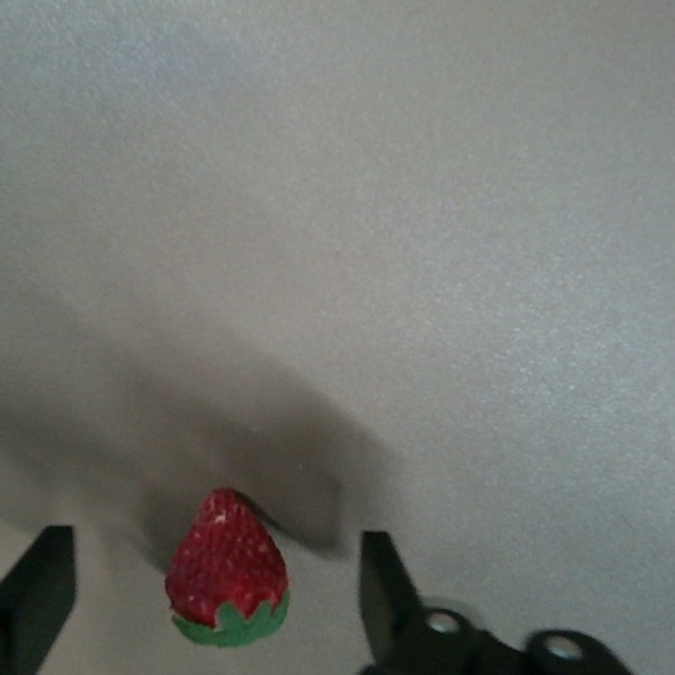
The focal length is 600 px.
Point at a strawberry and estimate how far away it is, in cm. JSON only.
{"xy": [227, 588], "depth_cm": 13.3}
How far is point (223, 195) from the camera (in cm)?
14.2
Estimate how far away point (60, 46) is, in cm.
13.7
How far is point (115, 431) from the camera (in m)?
0.16
